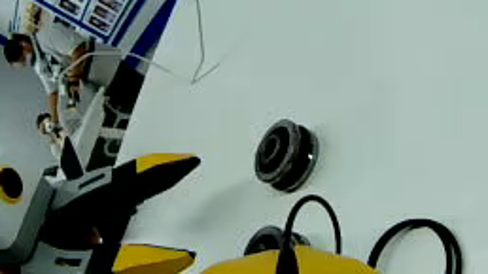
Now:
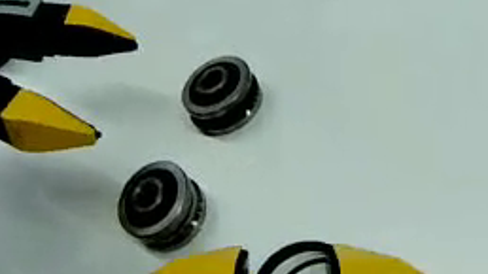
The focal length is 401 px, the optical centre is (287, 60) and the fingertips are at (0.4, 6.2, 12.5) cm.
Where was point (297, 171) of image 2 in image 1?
[366, 178]
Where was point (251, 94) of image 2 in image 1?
[305, 141]
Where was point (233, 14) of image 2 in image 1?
[274, 88]
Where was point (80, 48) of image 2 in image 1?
[159, 185]
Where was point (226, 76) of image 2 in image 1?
[278, 138]
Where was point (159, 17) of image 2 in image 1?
[219, 128]
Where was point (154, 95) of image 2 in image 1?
[236, 187]
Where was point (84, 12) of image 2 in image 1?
[149, 157]
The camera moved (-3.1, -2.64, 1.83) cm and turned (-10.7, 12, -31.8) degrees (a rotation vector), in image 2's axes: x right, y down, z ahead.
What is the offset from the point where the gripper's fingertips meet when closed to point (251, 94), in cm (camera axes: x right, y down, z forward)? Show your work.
Same point in image 1: (305, 141)
Lens distortion: small
With the camera's turn undone = (305, 141) rotated by (10.7, -12, 31.8) degrees = (199, 44)
Shift in x = 199 - 251 = -52 px
Pixels from centre = 199 - 287 = -88 px
Depth = (focal length * move right - pixels from centre * move ahead) / shift = (401 * (-3.1) - (-88) * 1.83) / (-52) = (-1243.1 - (-161.04)) / (-52) = -1082.06 / (-52) = 20.8 cm
Right of the camera = (x - centre x) * depth / focal length = (251 - 287) * 20.8 / 401 = -1.9 cm
Down from the camera = (y - centre y) * depth / focal length = (94 - 60) * 20.8 / 401 = 1.8 cm
Offset = (right, down, depth) - fingertips = (-1.9, 1.8, 20.8) - (0.4, 6.2, 12.5) = (-2.3, -4.4, 8.3) cm
If I closed now, would that point be between the fingertips? no
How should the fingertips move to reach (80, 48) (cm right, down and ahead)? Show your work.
Same point in image 1: (159, 185)
Lens distortion: too large to triangulate
Depth by eye: about 22.0 cm
Right of the camera: about -12.5 cm
Down from the camera: about -0.8 cm
Offset = (right, down, depth) - fingertips = (-12.5, -0.8, 22.0) - (0.4, 6.2, 12.5) = (-12.9, -7.0, 9.5) cm
If I closed now, would that point be between the fingertips? no
